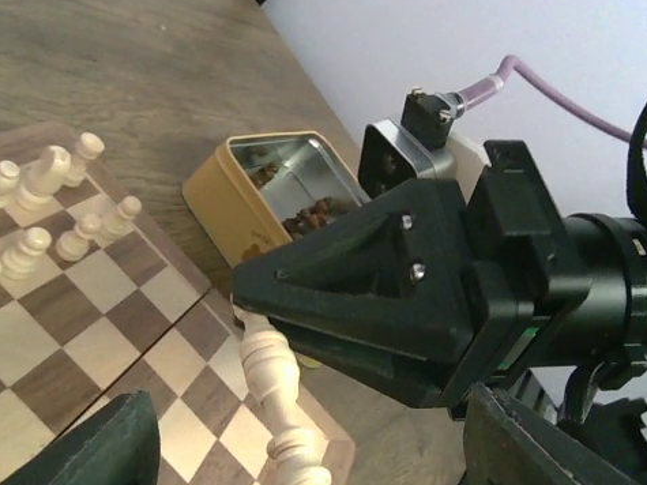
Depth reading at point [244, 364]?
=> 17.5 centimeters.
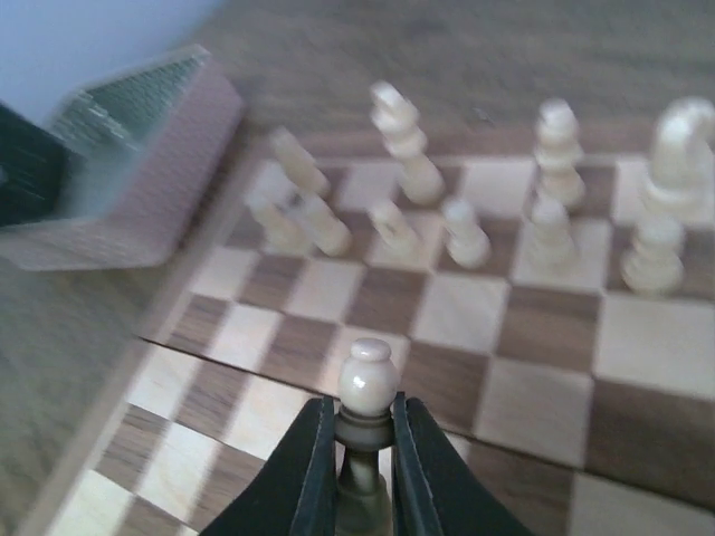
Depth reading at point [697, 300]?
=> 13.4 centimeters.
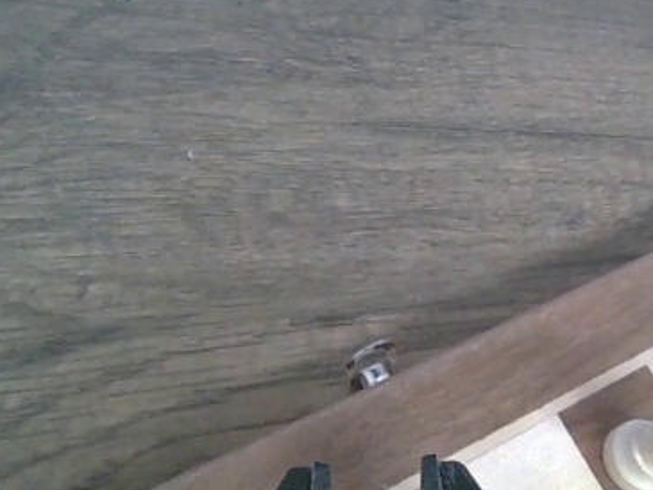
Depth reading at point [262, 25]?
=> 24.7 centimeters.
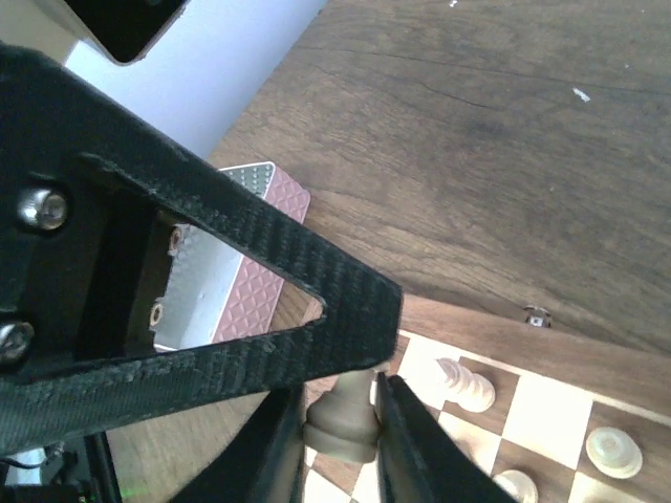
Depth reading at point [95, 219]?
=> 7.4 centimeters.
